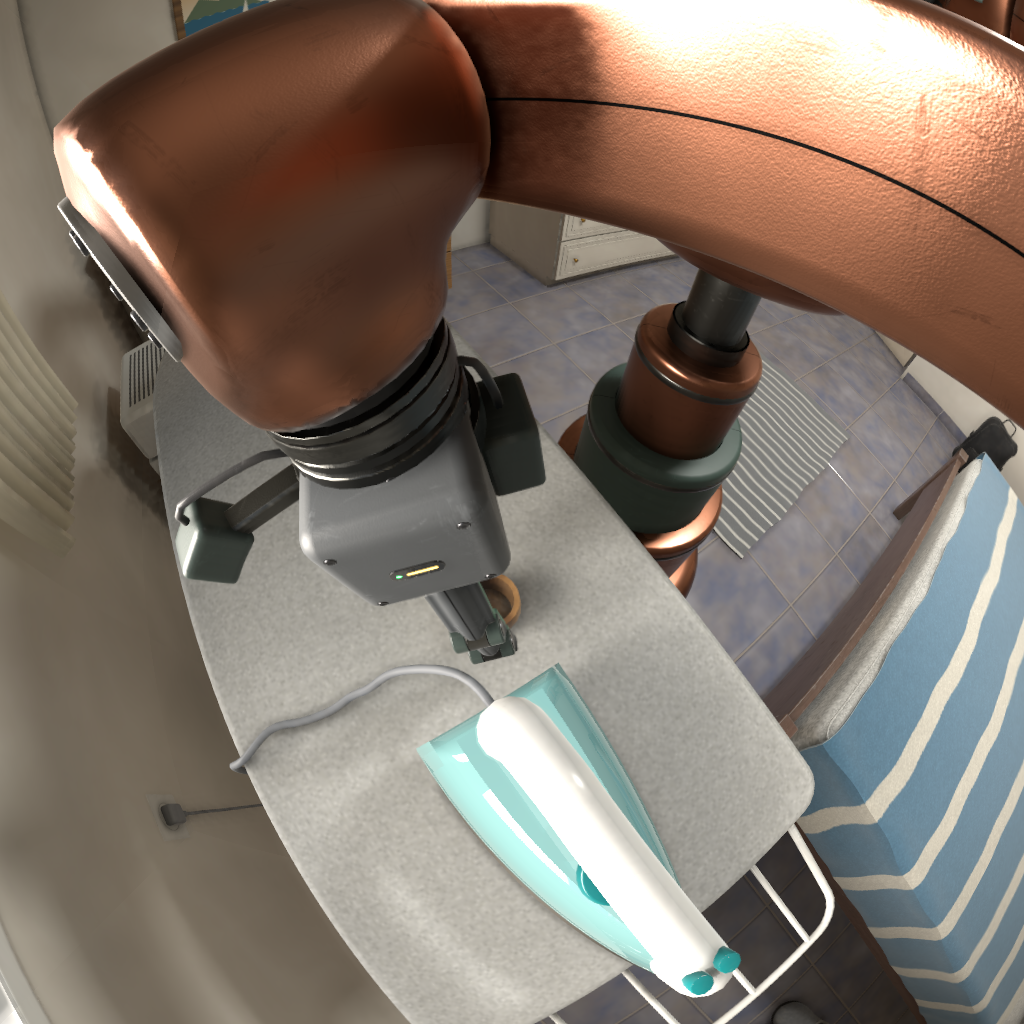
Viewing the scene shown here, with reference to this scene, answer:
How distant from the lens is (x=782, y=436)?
167.9 cm

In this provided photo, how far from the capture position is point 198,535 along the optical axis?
0.14 metres

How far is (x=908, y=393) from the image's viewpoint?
2.00m

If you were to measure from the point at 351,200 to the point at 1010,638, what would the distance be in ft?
5.18

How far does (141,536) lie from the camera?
0.97 metres

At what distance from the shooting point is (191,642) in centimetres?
100.1

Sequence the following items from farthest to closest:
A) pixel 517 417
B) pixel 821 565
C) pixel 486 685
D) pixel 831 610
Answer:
pixel 821 565 > pixel 831 610 > pixel 486 685 > pixel 517 417

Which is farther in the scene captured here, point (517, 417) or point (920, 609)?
point (920, 609)

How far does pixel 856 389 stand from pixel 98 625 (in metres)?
2.98

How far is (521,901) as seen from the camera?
0.25 m

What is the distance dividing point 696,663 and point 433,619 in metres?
0.21

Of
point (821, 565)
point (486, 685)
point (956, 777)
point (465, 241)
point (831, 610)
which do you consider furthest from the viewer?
point (465, 241)

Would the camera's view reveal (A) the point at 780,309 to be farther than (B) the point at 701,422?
Yes

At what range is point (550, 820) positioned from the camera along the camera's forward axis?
17.0cm

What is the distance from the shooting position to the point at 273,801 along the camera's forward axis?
0.27 meters

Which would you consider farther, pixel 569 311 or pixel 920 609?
pixel 569 311

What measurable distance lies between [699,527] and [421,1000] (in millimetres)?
877

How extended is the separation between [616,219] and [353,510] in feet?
0.33

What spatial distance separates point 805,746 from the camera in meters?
0.69

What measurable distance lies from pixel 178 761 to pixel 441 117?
1006mm

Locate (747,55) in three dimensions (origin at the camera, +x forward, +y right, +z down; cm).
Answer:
(3.8, 3.4, -6.5)

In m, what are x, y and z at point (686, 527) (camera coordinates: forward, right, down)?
(0.889, 0.345, 0.031)

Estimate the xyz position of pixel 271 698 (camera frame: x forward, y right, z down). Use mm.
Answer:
(307, -183, 142)
